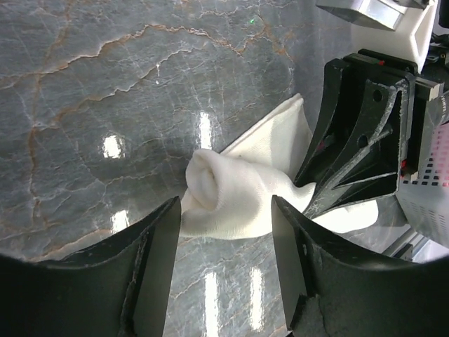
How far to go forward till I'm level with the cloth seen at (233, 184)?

about 0.9 inches

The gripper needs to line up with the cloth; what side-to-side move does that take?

0.2 inches right

